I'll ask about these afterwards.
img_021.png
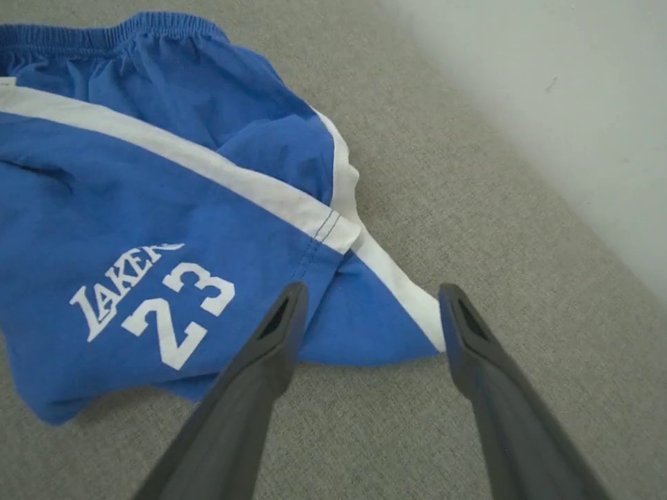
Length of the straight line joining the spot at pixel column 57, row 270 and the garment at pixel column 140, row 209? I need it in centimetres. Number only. 4
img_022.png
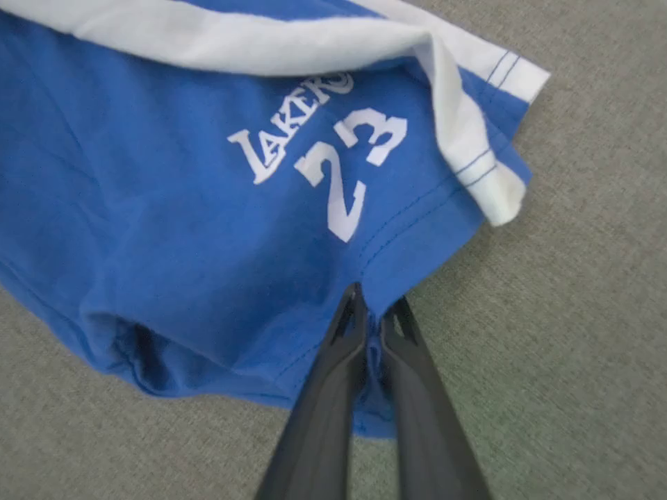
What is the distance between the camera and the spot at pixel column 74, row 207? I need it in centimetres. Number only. 14
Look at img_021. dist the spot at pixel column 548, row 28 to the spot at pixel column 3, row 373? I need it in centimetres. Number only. 47
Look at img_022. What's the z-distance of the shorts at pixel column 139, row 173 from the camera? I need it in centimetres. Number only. 13
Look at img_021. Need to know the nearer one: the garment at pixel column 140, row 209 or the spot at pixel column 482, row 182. garment at pixel column 140, row 209
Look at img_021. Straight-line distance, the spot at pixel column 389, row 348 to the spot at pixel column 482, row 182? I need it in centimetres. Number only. 16
